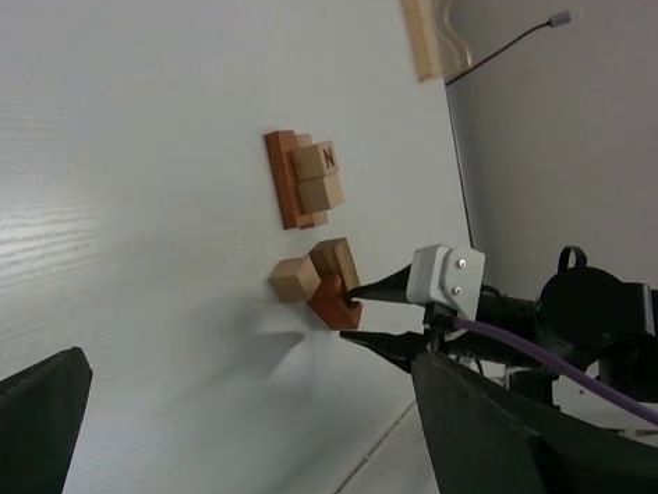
Does the plain tan cube @ (293,277) lie on the left-hand or right-hand side of the gripper?
Answer:
Right, I think.
How far does the hand have to reach forward to get level with the plain tan cube @ (293,277), in inches? No need to be exact.
Answer:
About 9 inches.
